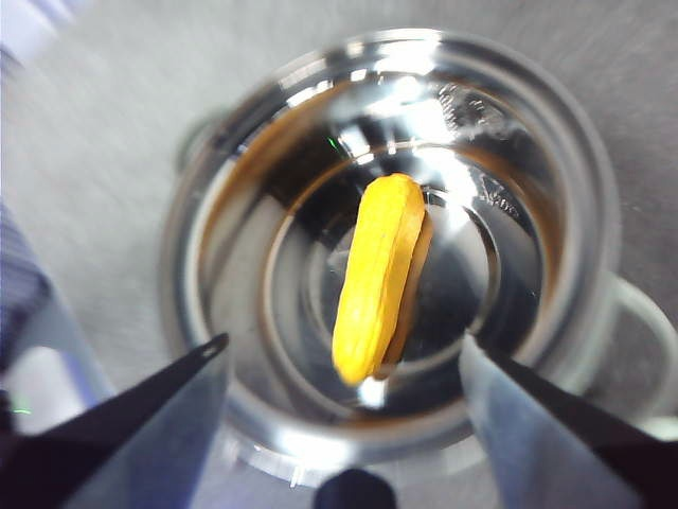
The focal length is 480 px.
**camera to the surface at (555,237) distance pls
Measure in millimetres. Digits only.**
234

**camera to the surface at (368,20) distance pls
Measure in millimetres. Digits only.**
499

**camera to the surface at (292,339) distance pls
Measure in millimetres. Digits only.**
337

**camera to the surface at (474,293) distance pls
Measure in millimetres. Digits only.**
309

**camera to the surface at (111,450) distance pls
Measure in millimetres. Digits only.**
70

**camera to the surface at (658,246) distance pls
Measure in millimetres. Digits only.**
322

